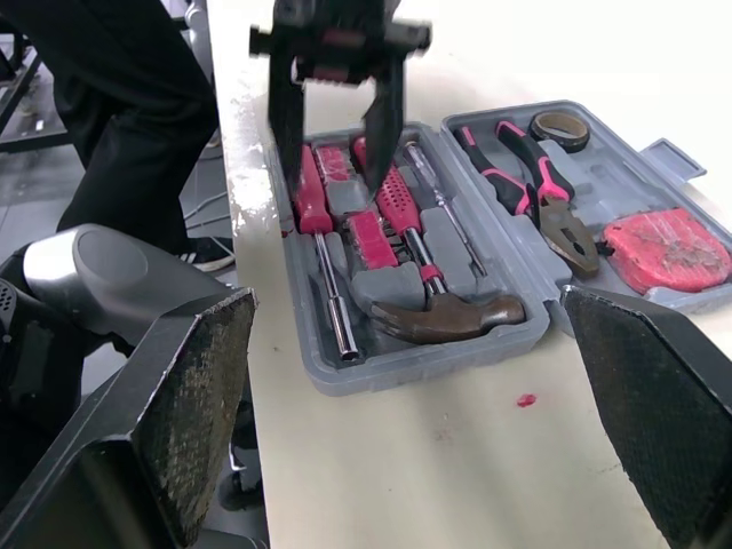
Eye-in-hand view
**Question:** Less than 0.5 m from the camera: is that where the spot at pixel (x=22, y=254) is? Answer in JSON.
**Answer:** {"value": true}

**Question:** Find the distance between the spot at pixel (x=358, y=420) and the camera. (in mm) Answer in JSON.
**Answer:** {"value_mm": 203}

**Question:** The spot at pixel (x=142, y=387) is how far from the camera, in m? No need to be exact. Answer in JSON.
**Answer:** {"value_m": 0.06}

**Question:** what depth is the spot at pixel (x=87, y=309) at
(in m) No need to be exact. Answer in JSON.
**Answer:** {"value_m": 0.35}

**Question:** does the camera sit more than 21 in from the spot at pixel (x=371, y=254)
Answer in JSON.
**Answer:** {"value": false}

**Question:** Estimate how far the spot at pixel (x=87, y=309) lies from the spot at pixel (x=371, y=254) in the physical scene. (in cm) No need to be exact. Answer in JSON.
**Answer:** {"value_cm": 24}

